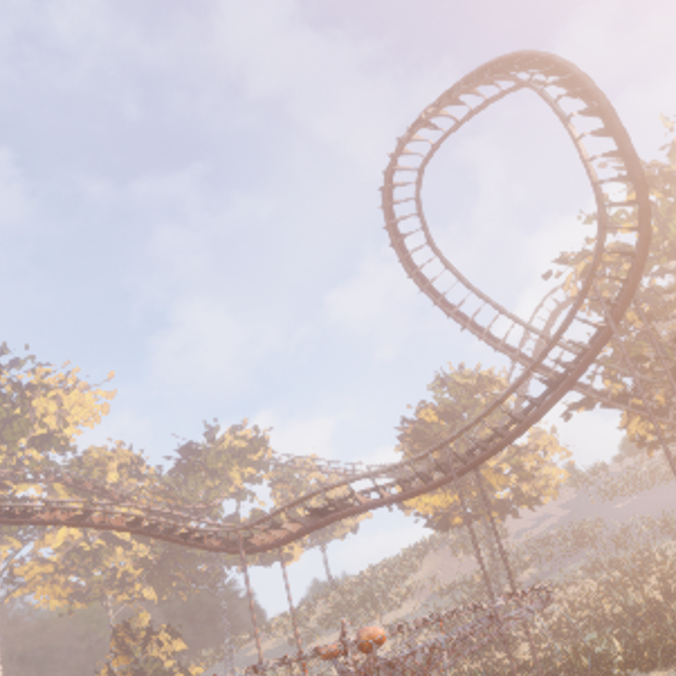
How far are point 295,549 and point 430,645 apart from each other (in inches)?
2006

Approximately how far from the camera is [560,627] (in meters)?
37.8

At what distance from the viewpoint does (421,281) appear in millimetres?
34498

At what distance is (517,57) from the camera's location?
1041 inches

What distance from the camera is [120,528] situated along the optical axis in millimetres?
34430

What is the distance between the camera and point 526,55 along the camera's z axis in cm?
2600

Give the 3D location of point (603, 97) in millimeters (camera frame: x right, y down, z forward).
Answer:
(8794, -7963, 23206)

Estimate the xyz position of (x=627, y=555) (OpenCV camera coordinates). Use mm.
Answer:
(19675, 14636, 48194)

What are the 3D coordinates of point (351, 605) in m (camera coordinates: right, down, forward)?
(1.40, 24.34, 66.38)

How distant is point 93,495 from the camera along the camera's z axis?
64449mm

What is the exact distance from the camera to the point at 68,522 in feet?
115

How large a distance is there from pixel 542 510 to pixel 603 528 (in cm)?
1722

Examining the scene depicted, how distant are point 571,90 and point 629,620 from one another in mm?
24504

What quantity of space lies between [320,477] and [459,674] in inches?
1611

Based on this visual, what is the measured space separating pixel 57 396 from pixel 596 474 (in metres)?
57.3

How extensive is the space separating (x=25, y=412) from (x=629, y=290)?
54.8m

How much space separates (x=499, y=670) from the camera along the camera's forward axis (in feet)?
105

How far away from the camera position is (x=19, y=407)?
67.8 meters
